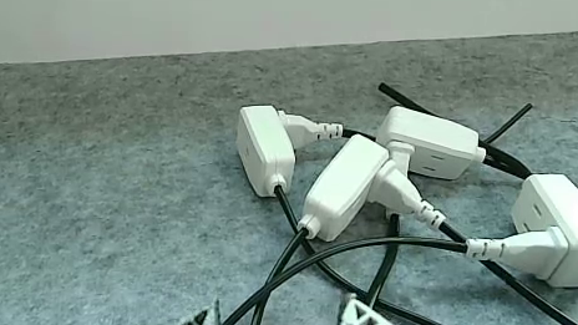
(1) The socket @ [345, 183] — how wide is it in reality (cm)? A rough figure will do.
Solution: Just about 3 centimeters.
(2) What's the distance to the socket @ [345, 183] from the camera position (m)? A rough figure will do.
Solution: 0.28 meters.
